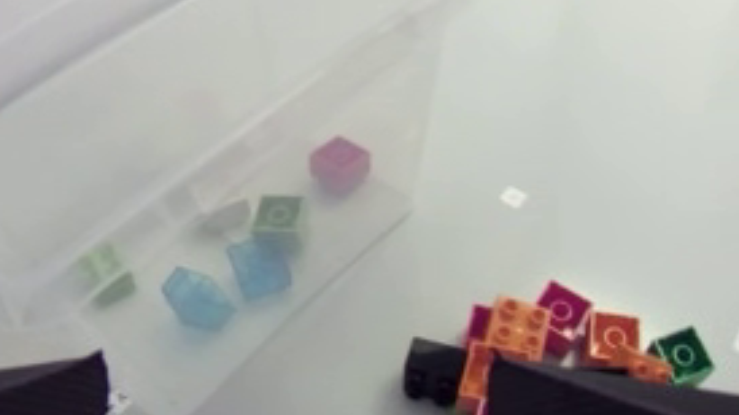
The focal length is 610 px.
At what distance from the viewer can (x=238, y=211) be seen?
25.5 centimetres

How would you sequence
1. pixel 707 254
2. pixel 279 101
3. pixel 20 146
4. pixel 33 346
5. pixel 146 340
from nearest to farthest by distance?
1. pixel 279 101
2. pixel 146 340
3. pixel 20 146
4. pixel 33 346
5. pixel 707 254

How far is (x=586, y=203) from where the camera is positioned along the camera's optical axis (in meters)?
0.43

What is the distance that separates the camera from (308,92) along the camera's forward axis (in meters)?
0.24

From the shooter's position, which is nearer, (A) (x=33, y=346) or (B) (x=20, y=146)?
(B) (x=20, y=146)

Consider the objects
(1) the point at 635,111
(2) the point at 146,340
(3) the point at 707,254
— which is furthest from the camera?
(1) the point at 635,111

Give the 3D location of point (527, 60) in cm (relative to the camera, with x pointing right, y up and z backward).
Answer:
(14.9, 13.5, -54.6)

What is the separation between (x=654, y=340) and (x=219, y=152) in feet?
0.87

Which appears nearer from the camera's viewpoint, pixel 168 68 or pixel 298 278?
pixel 298 278

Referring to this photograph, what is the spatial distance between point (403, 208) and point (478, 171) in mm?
76

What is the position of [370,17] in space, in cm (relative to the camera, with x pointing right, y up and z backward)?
(0.2, 11.9, -37.0)

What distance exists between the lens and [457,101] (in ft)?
1.66

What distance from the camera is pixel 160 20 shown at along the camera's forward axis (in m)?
0.36

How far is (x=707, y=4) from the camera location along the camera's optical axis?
62.7 cm

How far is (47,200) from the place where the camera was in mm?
342

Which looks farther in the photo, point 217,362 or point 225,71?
point 225,71

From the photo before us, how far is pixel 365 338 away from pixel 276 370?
5.6cm

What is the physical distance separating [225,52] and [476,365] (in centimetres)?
26.8

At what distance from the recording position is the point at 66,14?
0.31 m

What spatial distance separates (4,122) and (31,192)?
0.05 meters

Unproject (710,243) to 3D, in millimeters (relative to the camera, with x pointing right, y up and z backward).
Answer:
(249, -25, -395)

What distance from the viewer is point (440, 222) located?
41.9cm

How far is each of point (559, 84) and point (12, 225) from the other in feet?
1.47
